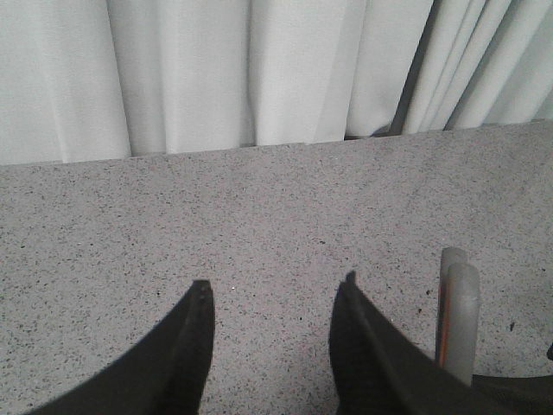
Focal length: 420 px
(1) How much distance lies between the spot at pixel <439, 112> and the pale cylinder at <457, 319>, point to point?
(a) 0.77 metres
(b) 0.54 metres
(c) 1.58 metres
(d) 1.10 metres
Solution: b
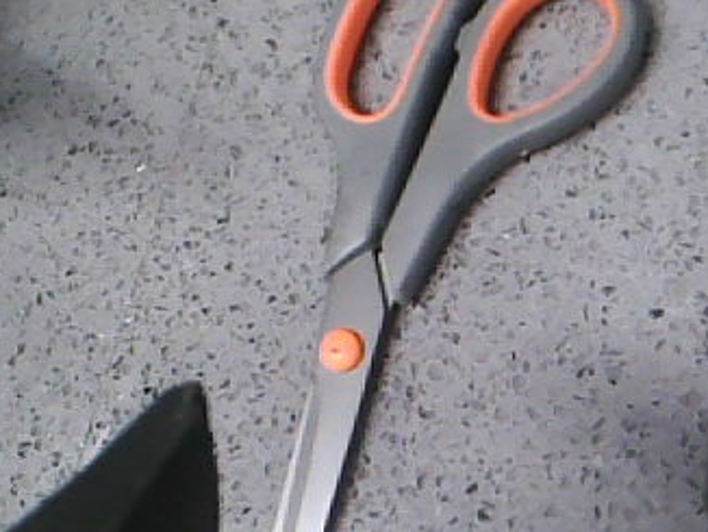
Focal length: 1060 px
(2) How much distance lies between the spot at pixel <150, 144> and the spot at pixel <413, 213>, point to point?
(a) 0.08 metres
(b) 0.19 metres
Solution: a
